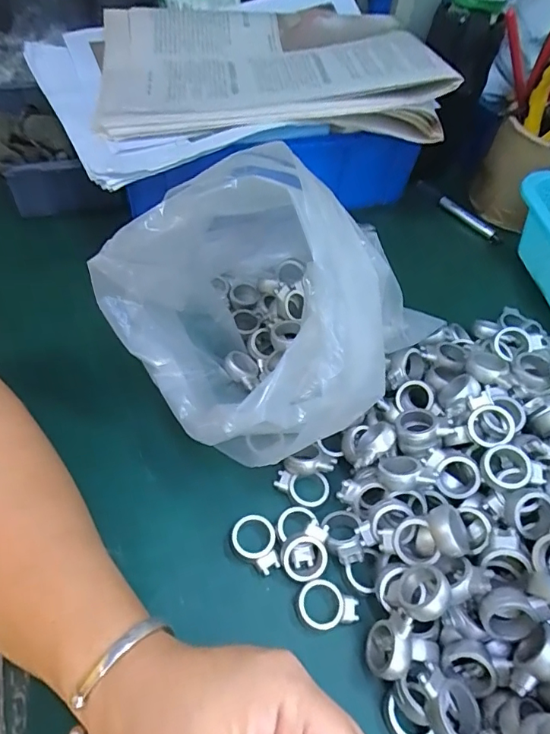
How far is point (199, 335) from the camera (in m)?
0.223
